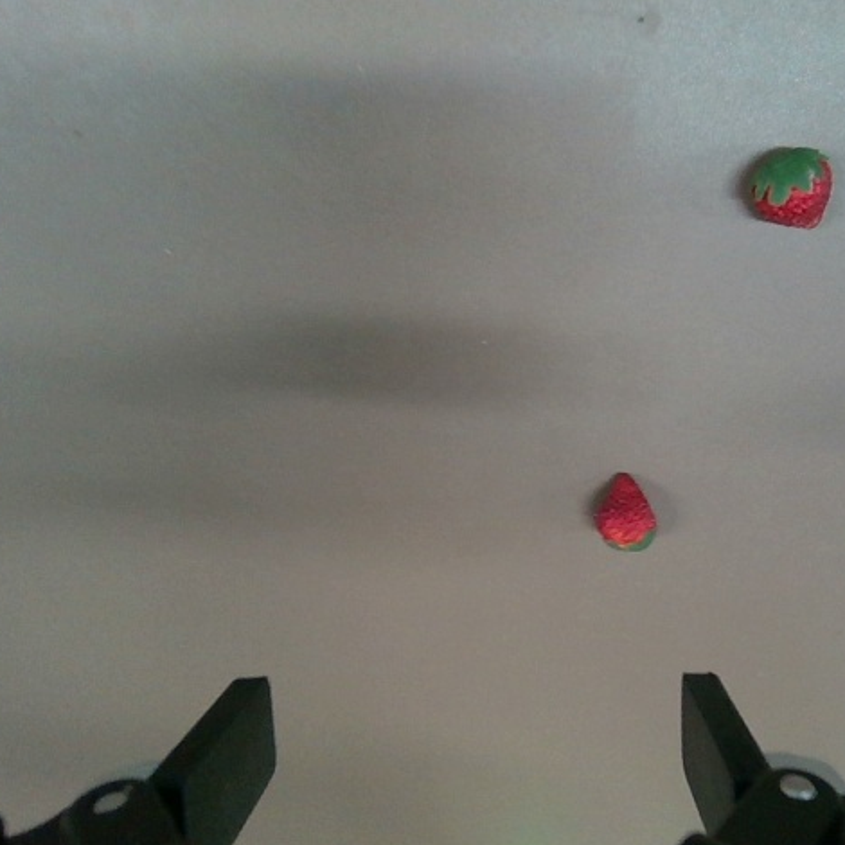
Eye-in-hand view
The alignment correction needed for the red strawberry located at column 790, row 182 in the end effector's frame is 11.7 cm right and 14.5 cm up.
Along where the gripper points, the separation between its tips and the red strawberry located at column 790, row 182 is 12.7 cm.
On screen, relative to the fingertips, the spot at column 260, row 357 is higher.
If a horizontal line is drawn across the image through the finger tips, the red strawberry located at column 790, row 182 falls above it.
